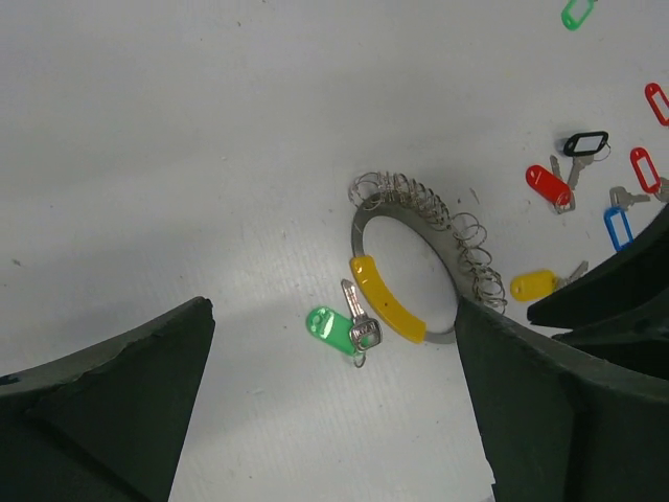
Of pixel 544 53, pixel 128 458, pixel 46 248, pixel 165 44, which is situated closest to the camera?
pixel 128 458

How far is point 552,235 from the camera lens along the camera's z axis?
0.362 m

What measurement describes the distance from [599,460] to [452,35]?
0.356m

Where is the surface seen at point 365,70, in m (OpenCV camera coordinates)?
(0.023, -0.142, 0.314)

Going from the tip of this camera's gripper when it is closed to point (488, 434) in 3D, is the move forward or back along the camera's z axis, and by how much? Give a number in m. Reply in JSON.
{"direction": "back", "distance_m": 0.033}

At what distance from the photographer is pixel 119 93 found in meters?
0.256

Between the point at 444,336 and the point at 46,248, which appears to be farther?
the point at 444,336

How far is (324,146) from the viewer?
298 mm

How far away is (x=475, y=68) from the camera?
34.8 cm

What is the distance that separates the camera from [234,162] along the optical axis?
276mm

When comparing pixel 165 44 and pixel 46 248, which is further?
pixel 165 44

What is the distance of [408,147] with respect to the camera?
321 millimetres

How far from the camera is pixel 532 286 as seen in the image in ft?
1.144

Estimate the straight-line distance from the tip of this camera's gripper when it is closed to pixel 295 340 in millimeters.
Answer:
140

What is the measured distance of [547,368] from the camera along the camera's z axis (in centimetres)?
8.4

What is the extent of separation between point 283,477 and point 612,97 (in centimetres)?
45.1

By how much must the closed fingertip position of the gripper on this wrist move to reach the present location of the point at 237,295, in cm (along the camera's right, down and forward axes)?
(-6.4, 0.9, 12.1)

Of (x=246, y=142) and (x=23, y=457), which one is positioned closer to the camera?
(x=23, y=457)

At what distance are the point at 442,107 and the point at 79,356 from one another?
31.8 centimetres

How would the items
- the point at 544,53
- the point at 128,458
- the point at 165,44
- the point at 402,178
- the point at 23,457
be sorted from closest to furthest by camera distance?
the point at 23,457, the point at 128,458, the point at 165,44, the point at 402,178, the point at 544,53

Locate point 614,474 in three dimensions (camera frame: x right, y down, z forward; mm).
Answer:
(45, 35, 66)

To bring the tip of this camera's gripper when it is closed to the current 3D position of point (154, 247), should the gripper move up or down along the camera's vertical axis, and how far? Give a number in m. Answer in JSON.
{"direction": "up", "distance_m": 0.023}

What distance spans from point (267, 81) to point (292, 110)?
0.026 meters

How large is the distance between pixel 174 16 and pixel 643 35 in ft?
1.503

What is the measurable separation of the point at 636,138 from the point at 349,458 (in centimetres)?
40.9

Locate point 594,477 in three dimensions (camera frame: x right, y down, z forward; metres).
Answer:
(0.045, 0.038, 0.070)

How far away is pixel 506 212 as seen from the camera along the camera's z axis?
347 mm
